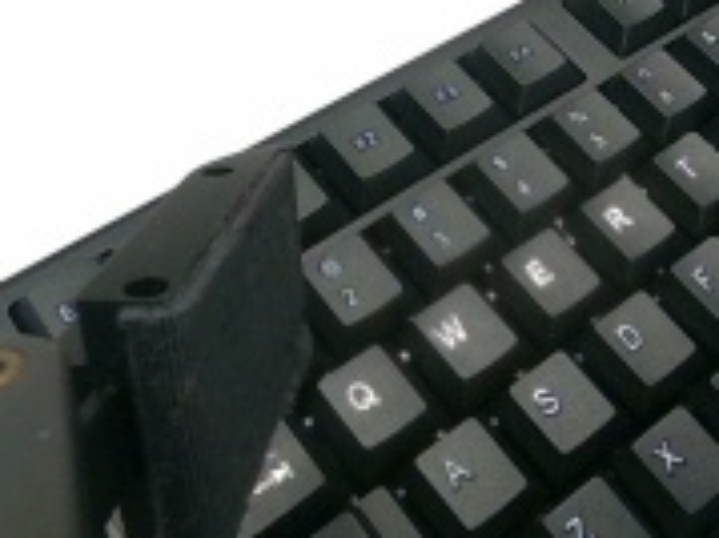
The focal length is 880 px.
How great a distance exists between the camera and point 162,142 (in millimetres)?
188

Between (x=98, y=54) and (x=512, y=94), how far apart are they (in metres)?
0.092

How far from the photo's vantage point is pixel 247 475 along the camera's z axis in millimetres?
95

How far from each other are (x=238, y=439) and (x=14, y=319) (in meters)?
0.073

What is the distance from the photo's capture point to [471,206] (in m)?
0.158

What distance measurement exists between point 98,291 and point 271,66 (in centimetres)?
12.7

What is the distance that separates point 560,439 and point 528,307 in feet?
0.079

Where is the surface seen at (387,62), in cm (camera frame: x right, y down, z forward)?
(0.7, -4.6, 19.9)

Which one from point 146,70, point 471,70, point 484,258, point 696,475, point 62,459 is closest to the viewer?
point 62,459

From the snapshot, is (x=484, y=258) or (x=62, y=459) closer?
(x=62, y=459)

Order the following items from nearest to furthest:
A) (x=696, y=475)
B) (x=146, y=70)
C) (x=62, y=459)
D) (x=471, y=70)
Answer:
(x=62, y=459)
(x=696, y=475)
(x=471, y=70)
(x=146, y=70)

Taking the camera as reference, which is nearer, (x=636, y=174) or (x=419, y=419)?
(x=419, y=419)

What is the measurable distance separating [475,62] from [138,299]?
4.46 inches

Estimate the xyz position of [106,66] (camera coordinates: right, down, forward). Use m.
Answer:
(-0.053, -0.043, 0.199)

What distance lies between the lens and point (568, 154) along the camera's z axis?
162 mm

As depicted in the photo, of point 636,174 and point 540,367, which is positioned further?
point 636,174

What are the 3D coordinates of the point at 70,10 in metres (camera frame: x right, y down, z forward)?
(-0.063, -0.058, 0.207)

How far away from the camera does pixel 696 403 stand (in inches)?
5.44

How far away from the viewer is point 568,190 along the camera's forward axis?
0.157m

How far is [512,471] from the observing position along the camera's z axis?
13.1cm

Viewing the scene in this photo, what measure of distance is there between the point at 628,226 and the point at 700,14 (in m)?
0.064

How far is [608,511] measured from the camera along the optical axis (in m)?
0.127

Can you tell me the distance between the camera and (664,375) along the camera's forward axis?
13.7 cm
